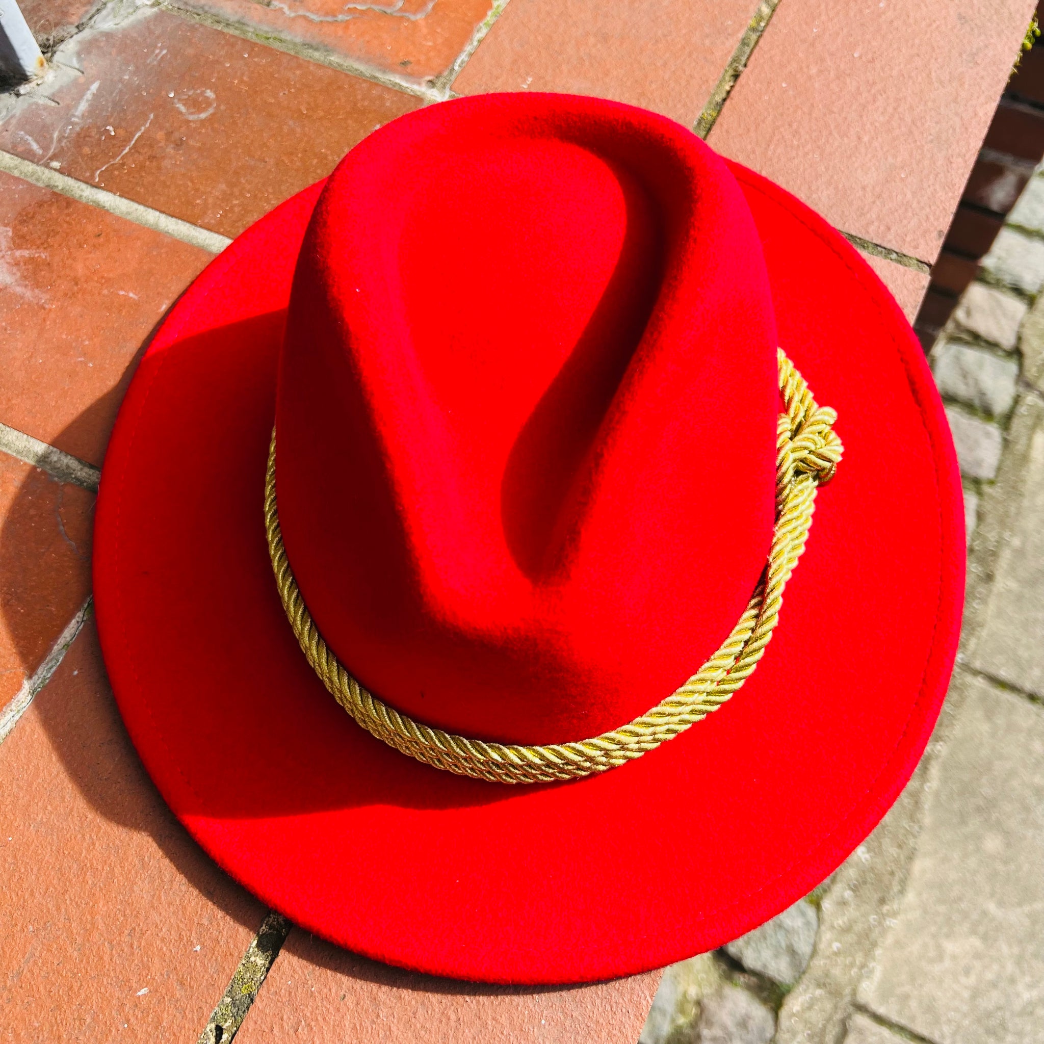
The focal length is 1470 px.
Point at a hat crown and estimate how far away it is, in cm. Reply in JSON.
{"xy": [527, 414], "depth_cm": 52.3}
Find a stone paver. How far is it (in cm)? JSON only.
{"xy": [975, 377], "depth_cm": 117.9}
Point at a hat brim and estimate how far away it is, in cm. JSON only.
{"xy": [489, 836], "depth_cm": 59.3}
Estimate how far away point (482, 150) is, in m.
0.560
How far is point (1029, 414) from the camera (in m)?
1.161
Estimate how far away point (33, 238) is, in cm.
74.4
